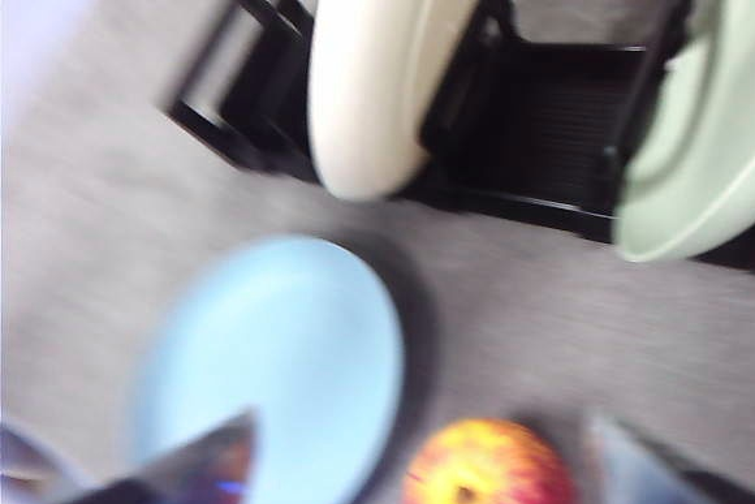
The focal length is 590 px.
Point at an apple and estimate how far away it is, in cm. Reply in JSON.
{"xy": [488, 503], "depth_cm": 23.7}
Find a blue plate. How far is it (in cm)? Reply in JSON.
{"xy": [266, 391], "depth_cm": 37.8}
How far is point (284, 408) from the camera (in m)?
0.367
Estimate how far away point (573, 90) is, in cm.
36.2
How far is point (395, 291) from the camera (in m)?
0.370
